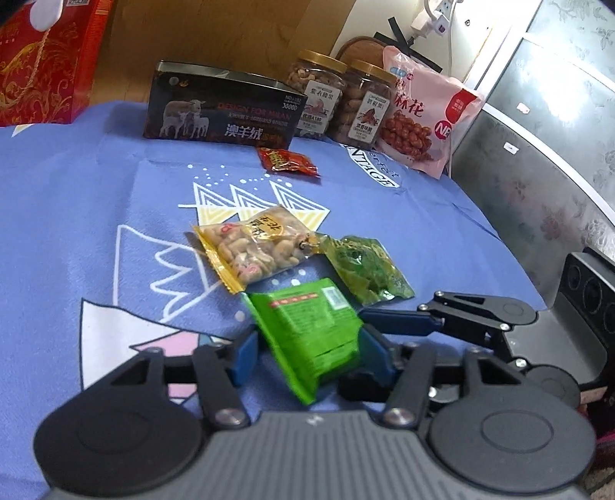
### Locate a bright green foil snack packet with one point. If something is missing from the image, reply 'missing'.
(311, 334)

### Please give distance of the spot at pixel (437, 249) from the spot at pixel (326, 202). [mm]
Roughly 154 mm

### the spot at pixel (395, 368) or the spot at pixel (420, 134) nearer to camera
The spot at pixel (395, 368)

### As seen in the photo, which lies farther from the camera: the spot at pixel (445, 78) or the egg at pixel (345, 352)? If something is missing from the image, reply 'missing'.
missing

